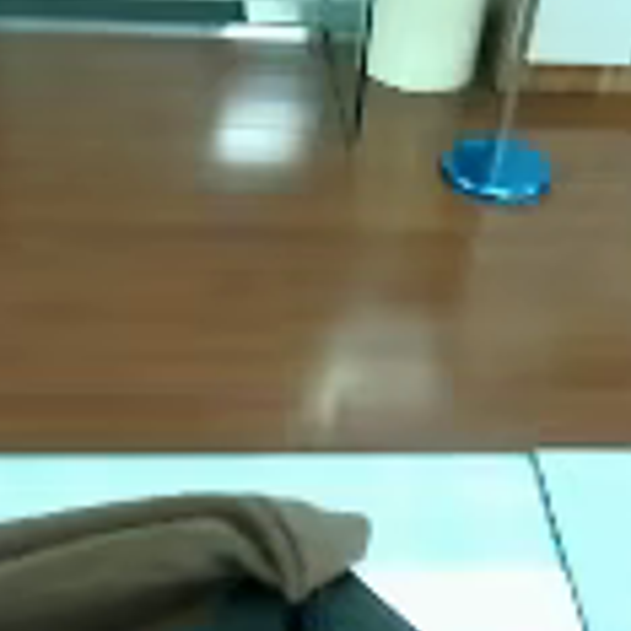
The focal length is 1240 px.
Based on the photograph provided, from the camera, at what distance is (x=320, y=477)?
3.060 feet

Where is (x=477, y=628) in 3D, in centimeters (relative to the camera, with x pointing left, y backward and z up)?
(-11.0, -84.2, -21.4)

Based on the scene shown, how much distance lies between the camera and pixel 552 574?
886mm

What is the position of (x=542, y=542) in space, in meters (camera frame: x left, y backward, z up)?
(-0.166, -0.908, -0.167)

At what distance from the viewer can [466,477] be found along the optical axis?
3.113 feet

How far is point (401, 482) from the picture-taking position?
93.8cm

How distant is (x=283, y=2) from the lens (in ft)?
7.589

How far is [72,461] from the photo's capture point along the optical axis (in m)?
0.927

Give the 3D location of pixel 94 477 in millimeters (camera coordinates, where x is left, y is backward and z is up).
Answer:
(165, -915, -121)

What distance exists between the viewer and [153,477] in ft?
3.021

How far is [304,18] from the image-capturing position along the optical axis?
2342 millimetres

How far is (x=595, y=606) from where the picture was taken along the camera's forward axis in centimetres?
87.1
